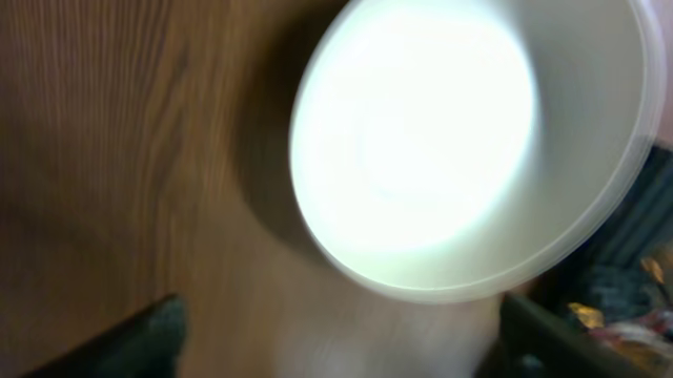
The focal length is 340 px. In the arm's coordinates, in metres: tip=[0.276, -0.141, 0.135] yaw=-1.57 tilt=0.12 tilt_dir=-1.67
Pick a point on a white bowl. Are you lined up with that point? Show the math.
White bowl: at (477, 114)
Spot straight below the gripper: (308, 148)
Offset right in the image ~ 0.117 m
Offset up in the image ~ 0.018 m
Image right, in the arm's axes = (cos(yaw), sin(yaw)) = (cos(-1.57), sin(-1.57)) = (0.001, -1.000)
Image up, in the arm's axes = (-sin(yaw), cos(yaw)) = (1.000, 0.001)
Move = offset right * image right + offset up * image up = 0.117 * (0.001, -1.000) + 0.018 * (1.000, 0.001) = (0.018, -0.117) m
New position = tip + move = (0.276, -0.141) + (0.018, -0.117) = (0.294, -0.258) m
Distance to move = sqrt(0.018**2 + (-0.117)**2) = 0.118 m
Lined up (within 0.02 m)? 0.118 >= 0.02, so no
